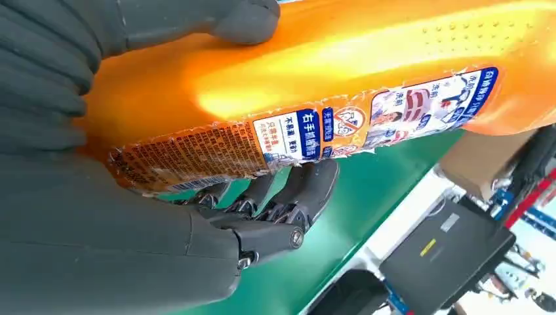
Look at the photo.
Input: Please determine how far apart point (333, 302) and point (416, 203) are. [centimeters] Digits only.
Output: 37.0
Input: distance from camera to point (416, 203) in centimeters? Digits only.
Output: 72.8
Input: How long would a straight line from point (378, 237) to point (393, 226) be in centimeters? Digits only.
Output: 4.8
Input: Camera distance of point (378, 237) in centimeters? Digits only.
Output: 74.9
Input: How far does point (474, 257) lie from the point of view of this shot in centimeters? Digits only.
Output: 78.8
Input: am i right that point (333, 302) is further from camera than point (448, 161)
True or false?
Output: True.
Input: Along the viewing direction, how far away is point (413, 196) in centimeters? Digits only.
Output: 72.7
